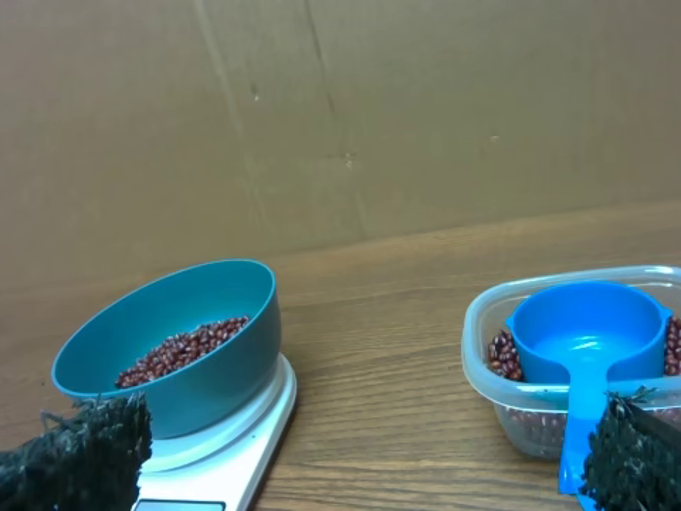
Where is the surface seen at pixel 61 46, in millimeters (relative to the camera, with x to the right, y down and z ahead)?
(-367, -277, 633)

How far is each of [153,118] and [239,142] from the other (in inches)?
4.88

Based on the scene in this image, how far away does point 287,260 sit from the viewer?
2.177 feet

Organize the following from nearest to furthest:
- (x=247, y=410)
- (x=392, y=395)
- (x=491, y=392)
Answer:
(x=491, y=392) → (x=247, y=410) → (x=392, y=395)

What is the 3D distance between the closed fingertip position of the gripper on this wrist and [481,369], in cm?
18.0

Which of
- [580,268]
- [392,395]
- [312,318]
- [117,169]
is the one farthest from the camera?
[117,169]

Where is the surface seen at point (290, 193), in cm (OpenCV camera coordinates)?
(-6.9, -8.7, 65.2)

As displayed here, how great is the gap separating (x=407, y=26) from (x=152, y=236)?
48.8 cm

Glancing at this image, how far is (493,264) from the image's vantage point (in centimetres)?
49.7

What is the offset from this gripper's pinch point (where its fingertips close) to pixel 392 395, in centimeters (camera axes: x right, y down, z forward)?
(3.4, 7.6, 26.8)

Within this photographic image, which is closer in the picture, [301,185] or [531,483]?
[531,483]

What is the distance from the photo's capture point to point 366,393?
14.65 inches

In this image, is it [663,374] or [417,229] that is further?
[417,229]

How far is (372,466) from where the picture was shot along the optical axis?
308 mm

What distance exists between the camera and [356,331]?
45.5 centimetres

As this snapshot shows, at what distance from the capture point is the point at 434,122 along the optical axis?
560 mm

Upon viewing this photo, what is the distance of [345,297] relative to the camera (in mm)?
524

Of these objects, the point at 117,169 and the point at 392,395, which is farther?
the point at 117,169

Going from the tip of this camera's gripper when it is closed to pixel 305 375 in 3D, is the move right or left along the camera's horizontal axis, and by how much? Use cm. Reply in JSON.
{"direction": "left", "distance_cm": 3.8}

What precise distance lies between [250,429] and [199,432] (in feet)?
0.113

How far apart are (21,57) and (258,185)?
361 mm

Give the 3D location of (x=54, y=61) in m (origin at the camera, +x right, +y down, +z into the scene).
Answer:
(-0.384, -0.262, 0.646)

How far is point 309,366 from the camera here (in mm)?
425

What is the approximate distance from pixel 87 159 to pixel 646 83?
74.8 centimetres

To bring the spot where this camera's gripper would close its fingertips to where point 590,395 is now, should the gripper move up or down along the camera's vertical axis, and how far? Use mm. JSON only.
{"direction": "down", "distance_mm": 32}

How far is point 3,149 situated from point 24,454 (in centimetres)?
82.9

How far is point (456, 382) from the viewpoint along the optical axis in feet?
1.165
